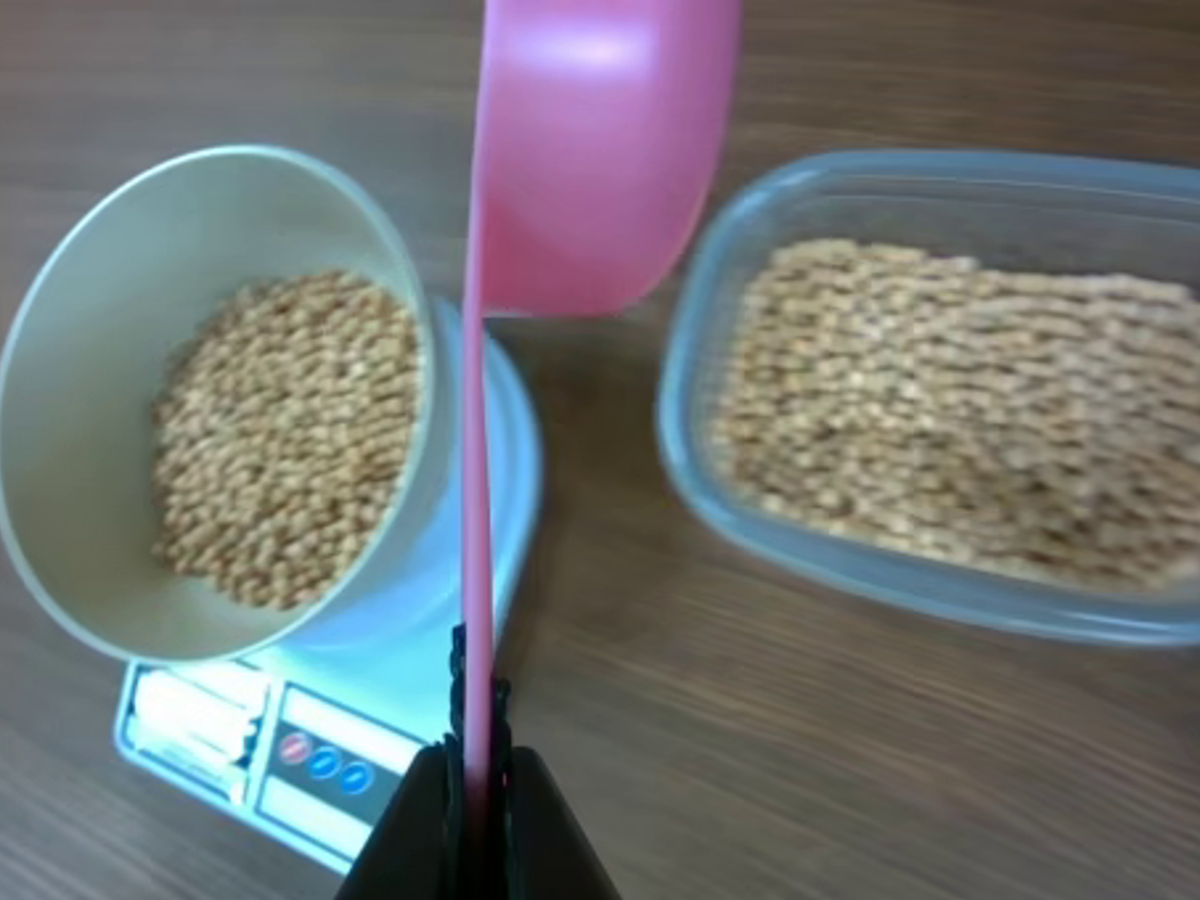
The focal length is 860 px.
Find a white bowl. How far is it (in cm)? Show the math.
Position in the image: (239, 213)
Endpoints: (118, 191), (302, 622)
Size in pixels = sqrt((302 - 118)^2 + (622 - 191)^2) = 469 px
True size: about 16.1 cm
Distance = focal length * true size / size in pixels = 860 * 16.1 / 469 = 29.5 cm
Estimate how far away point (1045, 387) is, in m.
0.26
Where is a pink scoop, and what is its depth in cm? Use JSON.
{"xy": [605, 80], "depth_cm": 9.9}
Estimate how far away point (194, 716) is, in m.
0.35
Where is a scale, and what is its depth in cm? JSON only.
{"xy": [287, 729], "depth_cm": 33.1}
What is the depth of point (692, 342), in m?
0.25
